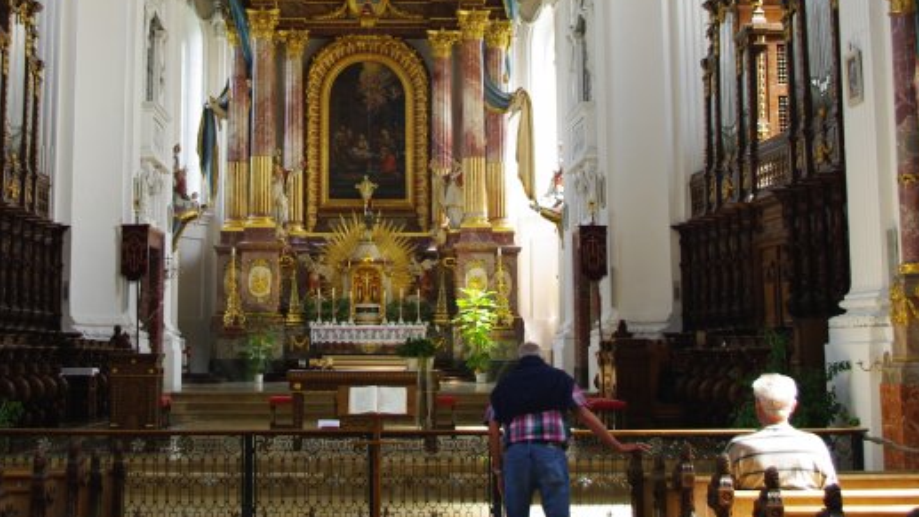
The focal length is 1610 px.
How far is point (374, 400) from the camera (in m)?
9.42
